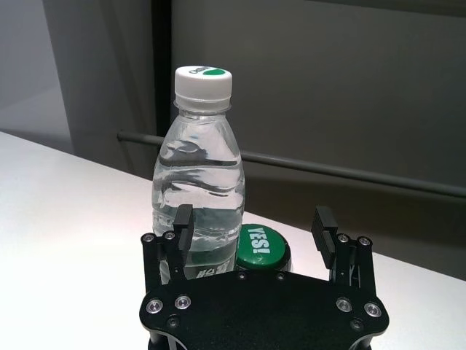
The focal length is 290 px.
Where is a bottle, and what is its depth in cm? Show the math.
Pixel: (198, 171)
Edges: (154, 172), (243, 172)
Size in the image = 243 − 154 = 89 px
Real size ≈ 5.1 cm
Depth = focal length × real size / size in the image = 290 × 5.1 / 89 = 16.6 cm
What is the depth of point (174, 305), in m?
0.101
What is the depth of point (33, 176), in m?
0.427
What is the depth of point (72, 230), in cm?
34.1
